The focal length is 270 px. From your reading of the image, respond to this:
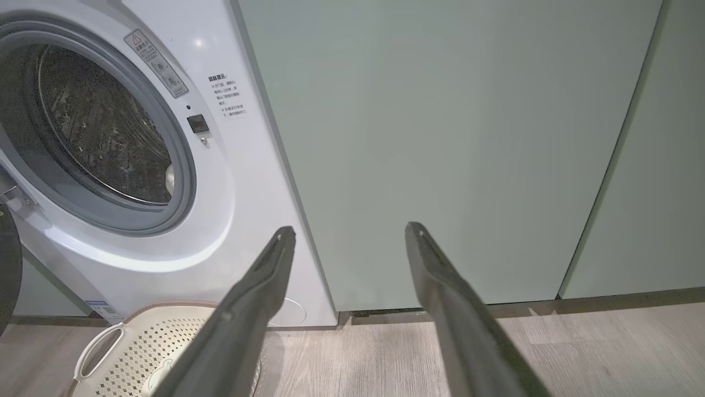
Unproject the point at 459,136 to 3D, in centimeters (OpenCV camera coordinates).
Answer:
(13.0, -7.3, 31.7)

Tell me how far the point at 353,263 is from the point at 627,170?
0.40 meters

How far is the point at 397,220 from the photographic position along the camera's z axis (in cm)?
39.4

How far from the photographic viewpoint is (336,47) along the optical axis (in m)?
0.27

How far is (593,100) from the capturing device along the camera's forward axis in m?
0.28

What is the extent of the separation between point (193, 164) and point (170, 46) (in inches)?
6.25

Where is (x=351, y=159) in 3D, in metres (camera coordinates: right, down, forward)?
(0.002, -0.049, 0.340)

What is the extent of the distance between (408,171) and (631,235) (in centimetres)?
36.4

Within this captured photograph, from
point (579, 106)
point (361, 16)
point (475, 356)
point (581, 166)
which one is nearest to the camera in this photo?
point (475, 356)

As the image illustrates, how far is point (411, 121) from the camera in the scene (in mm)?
310

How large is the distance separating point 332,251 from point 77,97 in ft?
1.73

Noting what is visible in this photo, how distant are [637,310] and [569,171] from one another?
43.7 centimetres

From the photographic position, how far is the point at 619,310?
51.6cm

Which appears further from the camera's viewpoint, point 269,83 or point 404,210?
point 404,210

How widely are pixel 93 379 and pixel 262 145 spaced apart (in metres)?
0.53

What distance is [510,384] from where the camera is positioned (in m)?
0.05

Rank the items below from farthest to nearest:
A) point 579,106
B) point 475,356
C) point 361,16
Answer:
point 579,106
point 361,16
point 475,356

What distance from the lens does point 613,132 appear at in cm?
30.2

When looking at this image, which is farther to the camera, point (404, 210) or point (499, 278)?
point (499, 278)

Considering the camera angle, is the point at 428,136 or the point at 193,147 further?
the point at 193,147

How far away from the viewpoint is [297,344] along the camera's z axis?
570 mm

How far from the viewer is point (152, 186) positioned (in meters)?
0.51

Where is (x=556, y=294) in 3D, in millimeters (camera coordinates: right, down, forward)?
(373, 175, 472)
